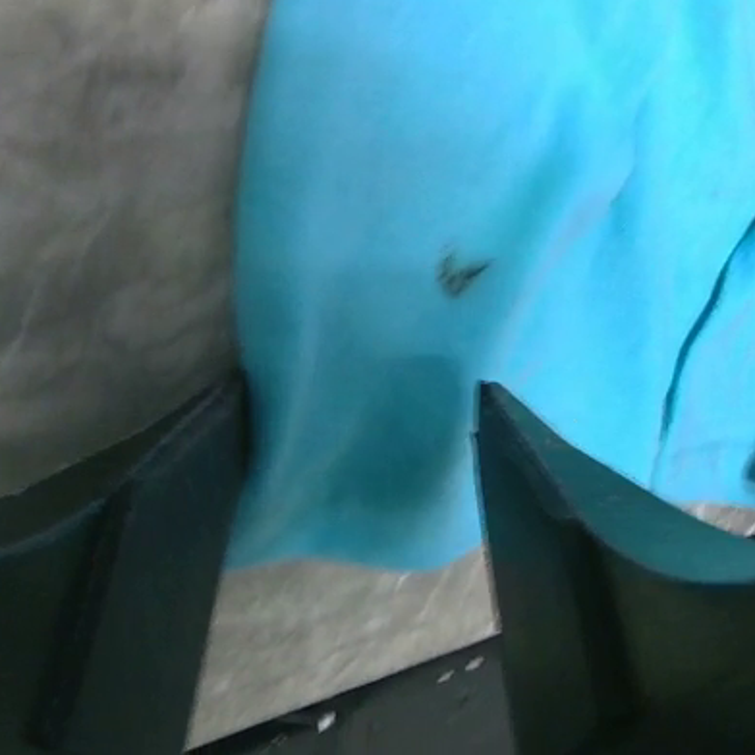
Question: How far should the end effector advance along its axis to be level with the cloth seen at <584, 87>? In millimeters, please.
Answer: 67 millimetres more.

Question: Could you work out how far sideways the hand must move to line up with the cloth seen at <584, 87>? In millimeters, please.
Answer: Just about 50 millimetres right.

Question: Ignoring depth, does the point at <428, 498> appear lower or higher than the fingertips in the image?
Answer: In the image, the point at <428, 498> appears lower than the fingertips.

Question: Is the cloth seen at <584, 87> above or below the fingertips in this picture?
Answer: The cloth seen at <584, 87> appears above the fingertips in the picture.

